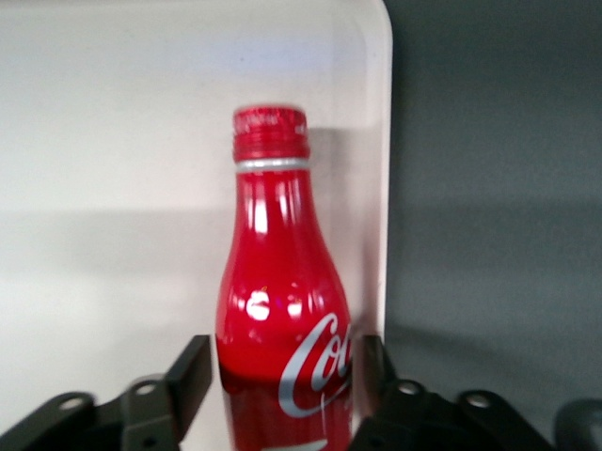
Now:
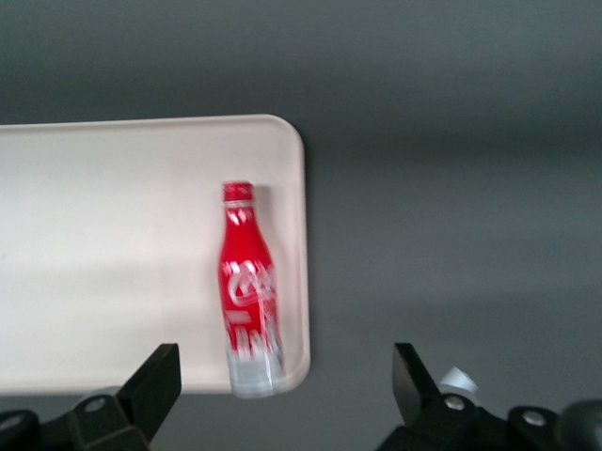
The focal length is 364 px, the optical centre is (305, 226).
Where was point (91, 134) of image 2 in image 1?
out of view
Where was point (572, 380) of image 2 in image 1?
out of view
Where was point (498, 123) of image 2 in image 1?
out of view
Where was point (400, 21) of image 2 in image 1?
out of view
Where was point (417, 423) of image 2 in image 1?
on the gripper
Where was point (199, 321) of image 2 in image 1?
hidden
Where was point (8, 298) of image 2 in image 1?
out of view
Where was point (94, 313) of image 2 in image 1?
out of view
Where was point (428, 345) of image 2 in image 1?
out of view
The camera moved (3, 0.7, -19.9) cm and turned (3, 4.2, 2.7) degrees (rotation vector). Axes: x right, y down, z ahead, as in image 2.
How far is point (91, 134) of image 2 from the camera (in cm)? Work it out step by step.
In image 1: out of view, so can't triangulate
Estimated depth ≈ 36.7 cm
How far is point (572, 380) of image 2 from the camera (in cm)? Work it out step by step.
In image 1: out of view, so can't triangulate
Estimated depth ≈ 36.4 cm
